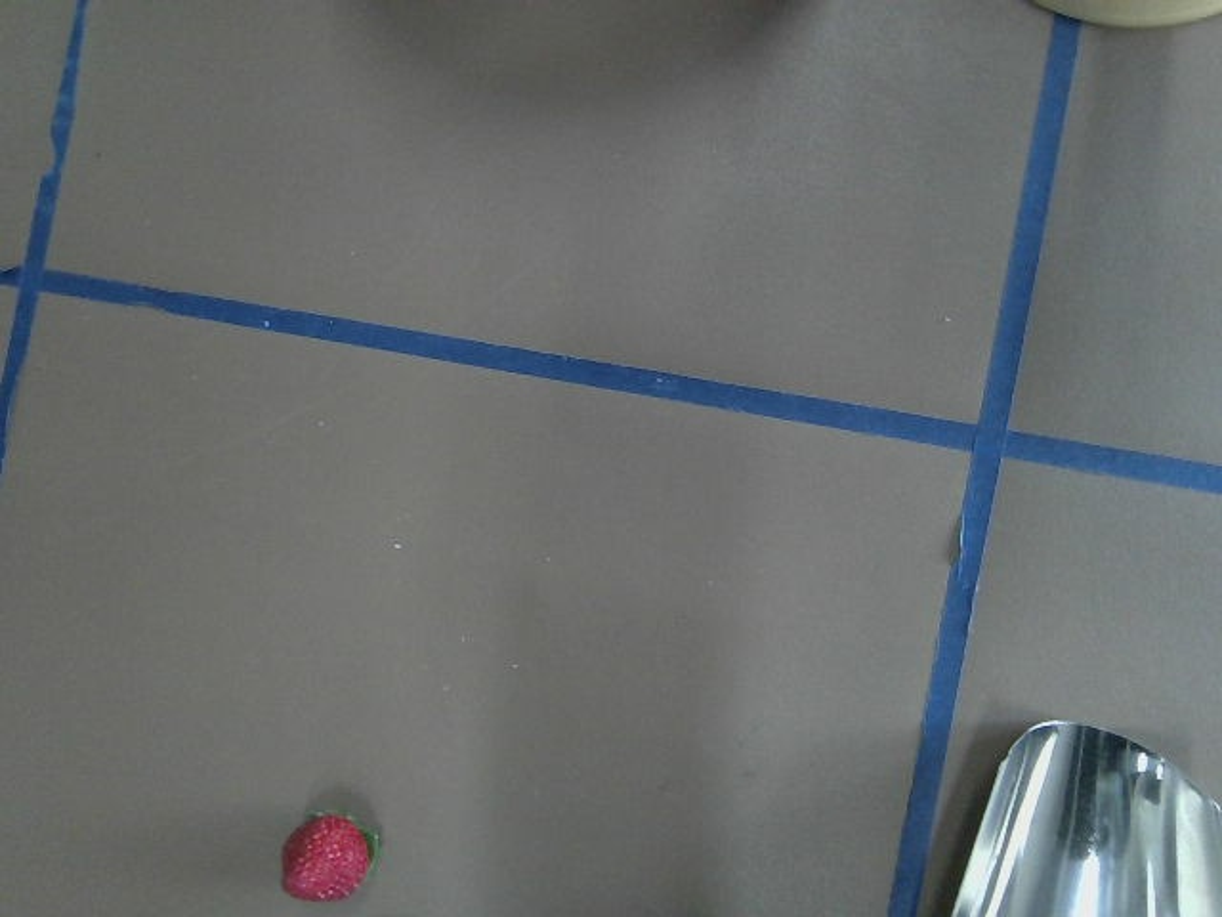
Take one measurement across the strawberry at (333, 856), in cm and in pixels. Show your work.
Physical size ≈ 3.4 cm
Opposite edges: (281, 856), (375, 856)
Size in pixels = 375 - 281 = 94 px
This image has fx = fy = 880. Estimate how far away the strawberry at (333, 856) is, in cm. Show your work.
Depth = focal length × physical size / size in pixels = 880 × 3.4 / 94 = 31.8 cm
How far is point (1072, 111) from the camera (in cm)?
32.3
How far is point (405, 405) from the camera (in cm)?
35.4
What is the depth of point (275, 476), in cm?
36.1
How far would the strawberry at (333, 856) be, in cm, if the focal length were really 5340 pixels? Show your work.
Depth = focal length × physical size / size in pixels = 5340 × 3.4 / 94 = 193.1 cm
